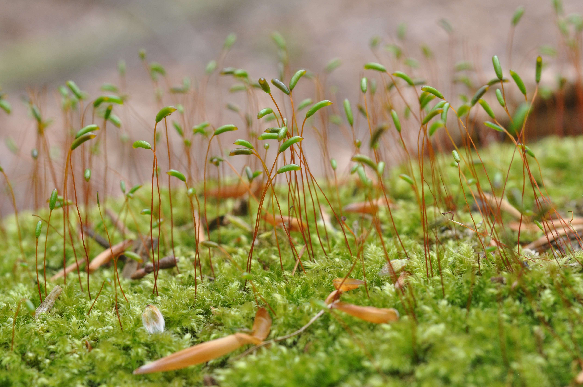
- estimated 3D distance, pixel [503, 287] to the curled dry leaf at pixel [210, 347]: 4.2 centimetres
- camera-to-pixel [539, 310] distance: 6.4 centimetres
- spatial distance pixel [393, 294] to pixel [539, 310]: 2.0 centimetres
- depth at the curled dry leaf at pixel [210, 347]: 6.5 centimetres
